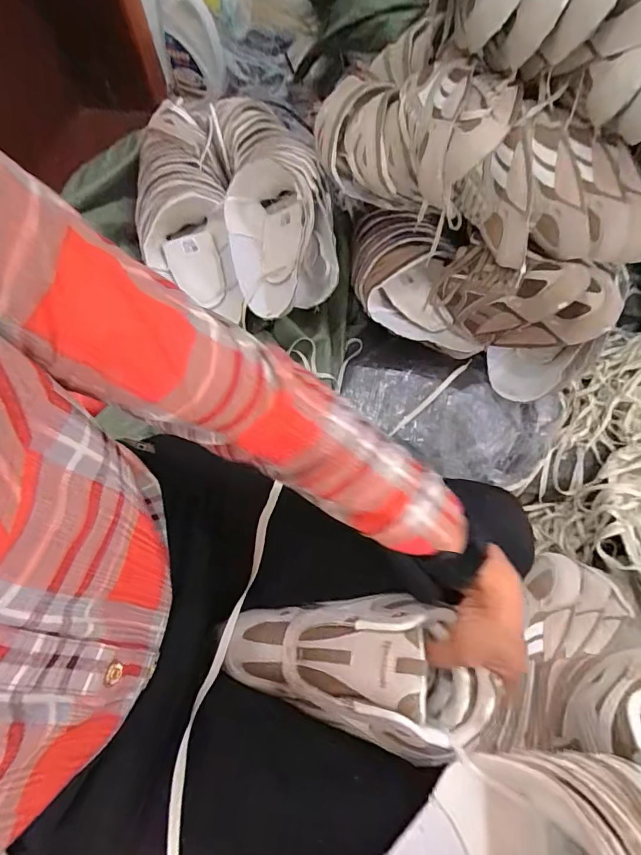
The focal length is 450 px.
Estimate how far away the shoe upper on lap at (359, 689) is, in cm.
39.8
